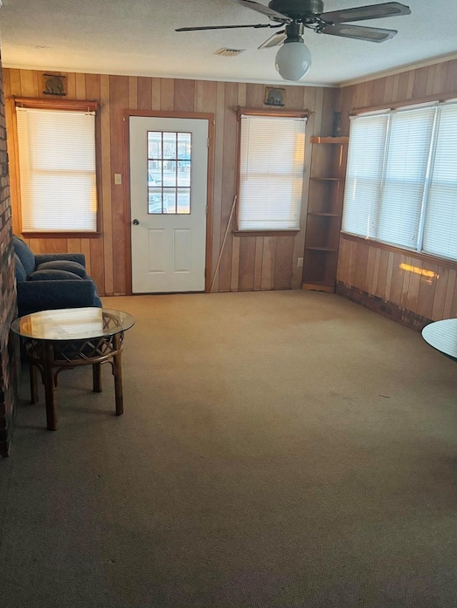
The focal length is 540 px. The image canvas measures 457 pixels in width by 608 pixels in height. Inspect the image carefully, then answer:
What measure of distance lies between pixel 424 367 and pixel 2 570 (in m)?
3.27

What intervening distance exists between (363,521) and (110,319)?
183 centimetres

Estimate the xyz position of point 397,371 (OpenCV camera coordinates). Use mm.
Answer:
(1259, 504, 4106)

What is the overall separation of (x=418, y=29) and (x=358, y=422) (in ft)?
8.79

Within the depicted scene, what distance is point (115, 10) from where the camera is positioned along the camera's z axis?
3.42 metres

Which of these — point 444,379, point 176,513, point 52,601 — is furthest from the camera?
point 444,379

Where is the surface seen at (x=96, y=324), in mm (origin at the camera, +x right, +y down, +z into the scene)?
(-786, 125, 3205)

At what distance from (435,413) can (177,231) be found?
11.9 feet

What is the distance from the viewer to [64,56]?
4.83 meters

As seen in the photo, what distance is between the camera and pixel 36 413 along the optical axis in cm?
322

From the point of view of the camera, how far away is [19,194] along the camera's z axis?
5642 mm

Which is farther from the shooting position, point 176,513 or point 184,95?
point 184,95

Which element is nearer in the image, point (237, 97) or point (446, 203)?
point (446, 203)

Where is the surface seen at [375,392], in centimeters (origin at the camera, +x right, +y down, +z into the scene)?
(99, 60, 369)

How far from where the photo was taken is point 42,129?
5557 mm

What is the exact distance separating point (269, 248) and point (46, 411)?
4.03 m

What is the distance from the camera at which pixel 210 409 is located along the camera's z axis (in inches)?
133

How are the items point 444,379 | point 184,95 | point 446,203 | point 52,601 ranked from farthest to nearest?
point 184,95 → point 446,203 → point 444,379 → point 52,601

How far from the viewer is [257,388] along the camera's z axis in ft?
12.1

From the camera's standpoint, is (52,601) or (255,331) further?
(255,331)

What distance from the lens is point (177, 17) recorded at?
3.53 m

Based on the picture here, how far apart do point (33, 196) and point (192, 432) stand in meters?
3.72

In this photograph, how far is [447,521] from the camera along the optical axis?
2377 millimetres
